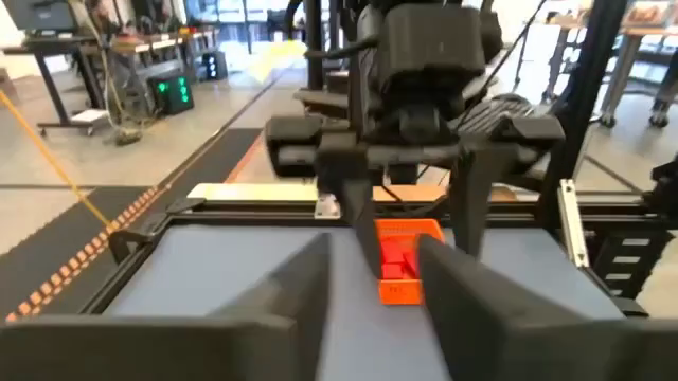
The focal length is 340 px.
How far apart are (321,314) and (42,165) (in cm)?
412.6

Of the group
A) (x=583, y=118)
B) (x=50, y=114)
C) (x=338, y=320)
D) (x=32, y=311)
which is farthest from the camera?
(x=50, y=114)

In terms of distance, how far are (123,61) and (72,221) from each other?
2685 mm

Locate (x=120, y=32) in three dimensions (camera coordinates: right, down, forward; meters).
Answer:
(-2.735, -1.997, 4.190)

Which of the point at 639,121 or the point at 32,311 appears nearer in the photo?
the point at 32,311

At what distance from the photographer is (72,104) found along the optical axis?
430.3cm

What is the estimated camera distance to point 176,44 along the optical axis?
4.87m

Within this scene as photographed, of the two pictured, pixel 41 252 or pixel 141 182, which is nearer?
pixel 41 252

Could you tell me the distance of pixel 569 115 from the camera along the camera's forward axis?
55.9cm

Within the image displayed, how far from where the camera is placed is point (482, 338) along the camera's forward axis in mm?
66

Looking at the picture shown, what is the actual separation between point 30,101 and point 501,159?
6179 mm

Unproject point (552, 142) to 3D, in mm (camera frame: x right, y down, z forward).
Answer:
(134, -33, 217)

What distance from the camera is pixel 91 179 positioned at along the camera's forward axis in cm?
287.9

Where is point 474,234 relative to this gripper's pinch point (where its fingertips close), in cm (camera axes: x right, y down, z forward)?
(7.0, 0.5, 9.8)

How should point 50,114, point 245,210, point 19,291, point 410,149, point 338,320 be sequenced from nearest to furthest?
point 410,149 → point 338,320 → point 245,210 → point 19,291 → point 50,114

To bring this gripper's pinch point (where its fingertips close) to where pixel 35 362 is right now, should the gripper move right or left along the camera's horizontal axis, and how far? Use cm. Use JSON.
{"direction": "left", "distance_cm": 4.3}

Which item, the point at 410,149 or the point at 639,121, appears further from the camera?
the point at 639,121

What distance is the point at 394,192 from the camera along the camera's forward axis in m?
0.78

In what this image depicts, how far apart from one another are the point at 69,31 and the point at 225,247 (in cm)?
458.6

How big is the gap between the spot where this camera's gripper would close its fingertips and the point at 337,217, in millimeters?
556

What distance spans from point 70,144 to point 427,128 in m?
4.56

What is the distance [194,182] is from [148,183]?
0.38m

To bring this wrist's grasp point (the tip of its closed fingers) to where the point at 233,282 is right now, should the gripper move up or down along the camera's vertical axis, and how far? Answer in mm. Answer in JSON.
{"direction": "down", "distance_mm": 119}

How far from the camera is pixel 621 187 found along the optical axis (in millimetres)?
2637

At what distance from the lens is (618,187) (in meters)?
2.65

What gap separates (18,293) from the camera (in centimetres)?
172.2

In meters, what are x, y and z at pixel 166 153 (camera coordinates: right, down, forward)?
(-1.733, -0.396, 3.382)
